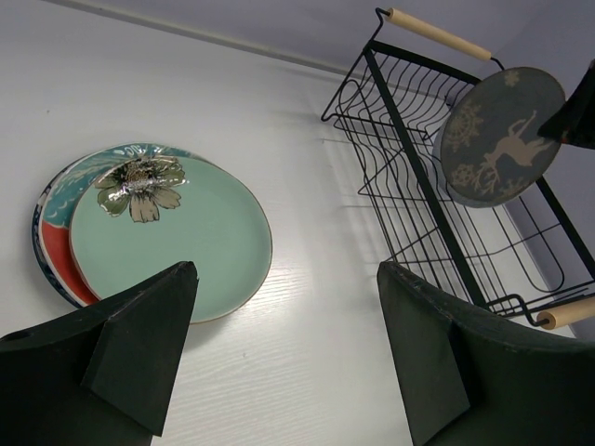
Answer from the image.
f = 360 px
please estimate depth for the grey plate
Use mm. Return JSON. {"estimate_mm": 558}
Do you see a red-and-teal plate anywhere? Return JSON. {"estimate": true}
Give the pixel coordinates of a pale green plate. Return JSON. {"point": [172, 246]}
